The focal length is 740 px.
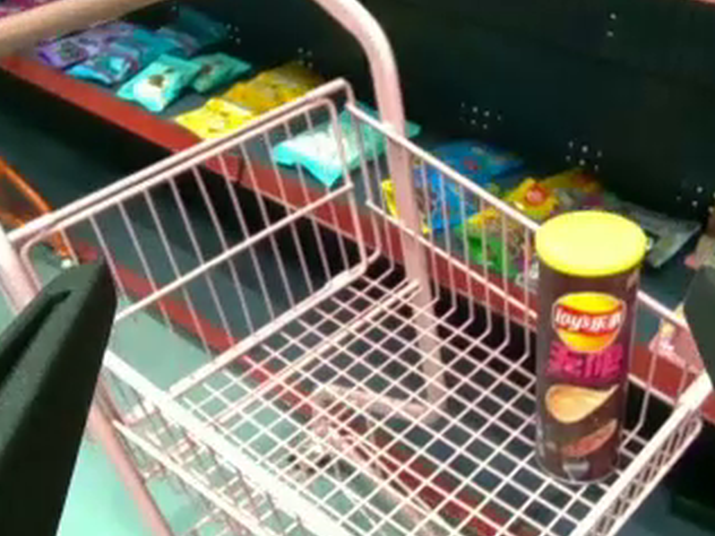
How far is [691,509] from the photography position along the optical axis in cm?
103.4

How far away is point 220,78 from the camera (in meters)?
1.260

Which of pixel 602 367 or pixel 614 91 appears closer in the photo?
pixel 602 367

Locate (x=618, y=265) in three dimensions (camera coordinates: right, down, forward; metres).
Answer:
(0.162, 0.000, 0.454)

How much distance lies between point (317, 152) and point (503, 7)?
0.316 meters

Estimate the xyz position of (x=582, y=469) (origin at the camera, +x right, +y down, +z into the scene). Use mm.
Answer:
(172, 153, 544)

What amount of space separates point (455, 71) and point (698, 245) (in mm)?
425

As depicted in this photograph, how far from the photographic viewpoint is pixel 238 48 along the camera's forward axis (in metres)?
1.381

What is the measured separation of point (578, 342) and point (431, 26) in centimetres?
73.5

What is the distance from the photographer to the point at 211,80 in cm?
125.1

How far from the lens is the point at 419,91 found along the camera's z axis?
117.0 centimetres

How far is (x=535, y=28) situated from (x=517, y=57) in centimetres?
5.0

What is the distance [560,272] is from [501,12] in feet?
2.160

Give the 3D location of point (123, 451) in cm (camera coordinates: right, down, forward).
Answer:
(-18.6, 14.8, 57.9)

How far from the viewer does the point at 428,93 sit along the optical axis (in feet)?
3.818

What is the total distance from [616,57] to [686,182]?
188 mm

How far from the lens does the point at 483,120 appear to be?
1.125 metres

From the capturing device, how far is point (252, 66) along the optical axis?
133.2 centimetres

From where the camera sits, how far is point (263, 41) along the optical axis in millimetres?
1342
